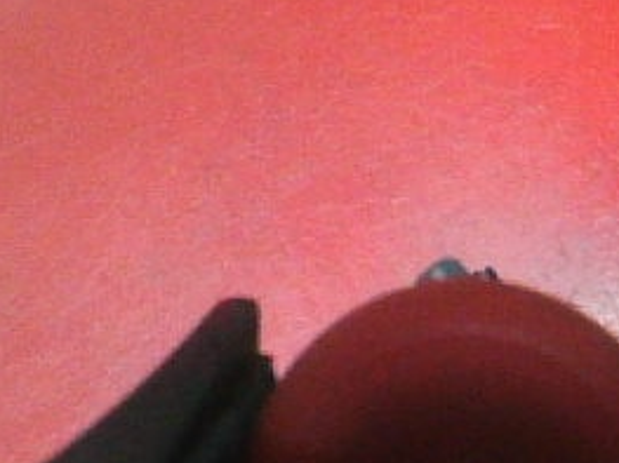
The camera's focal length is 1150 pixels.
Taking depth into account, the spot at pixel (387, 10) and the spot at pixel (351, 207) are 4.6 cm apart.
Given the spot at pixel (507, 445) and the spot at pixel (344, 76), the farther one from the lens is the spot at pixel (344, 76).
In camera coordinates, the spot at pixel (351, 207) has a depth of 24.7 cm.
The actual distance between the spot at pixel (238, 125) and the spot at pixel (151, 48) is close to 2.8 cm.
